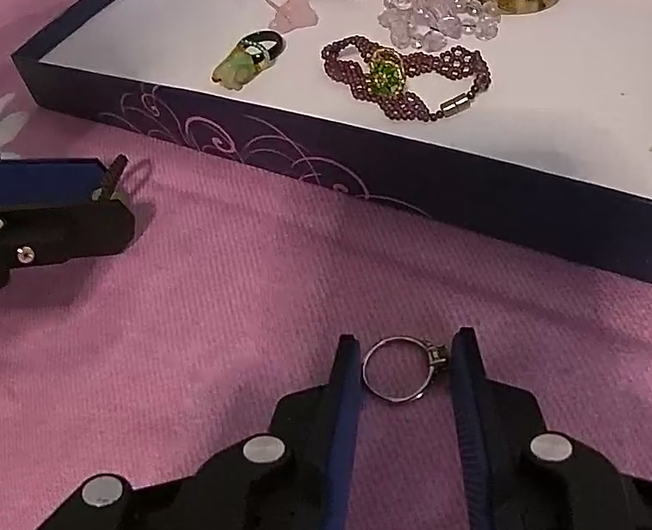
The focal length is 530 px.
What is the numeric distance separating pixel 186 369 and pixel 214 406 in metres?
0.014

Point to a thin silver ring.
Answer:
[402,370]

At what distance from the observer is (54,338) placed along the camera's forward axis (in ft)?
0.508

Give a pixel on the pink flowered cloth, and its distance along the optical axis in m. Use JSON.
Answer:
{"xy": [228, 400], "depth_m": 0.133}

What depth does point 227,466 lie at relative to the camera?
79mm

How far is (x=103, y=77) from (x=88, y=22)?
0.100 m

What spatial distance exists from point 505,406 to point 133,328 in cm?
10.9

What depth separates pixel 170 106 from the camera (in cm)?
17.4

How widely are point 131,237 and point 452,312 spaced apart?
0.342 feet

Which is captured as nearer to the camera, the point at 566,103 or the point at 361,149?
the point at 361,149

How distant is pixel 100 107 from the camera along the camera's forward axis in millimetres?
204

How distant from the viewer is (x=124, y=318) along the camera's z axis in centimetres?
15.5

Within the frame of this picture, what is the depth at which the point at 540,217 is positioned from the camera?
0.127 meters

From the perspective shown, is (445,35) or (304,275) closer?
(304,275)

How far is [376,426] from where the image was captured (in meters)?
0.122

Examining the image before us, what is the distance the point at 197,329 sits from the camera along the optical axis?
0.148 metres

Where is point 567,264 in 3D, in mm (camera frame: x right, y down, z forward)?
(66, 1, 135)

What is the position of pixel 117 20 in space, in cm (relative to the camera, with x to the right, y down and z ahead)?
(-12.3, -13.4, 26.2)

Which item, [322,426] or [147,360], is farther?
[147,360]
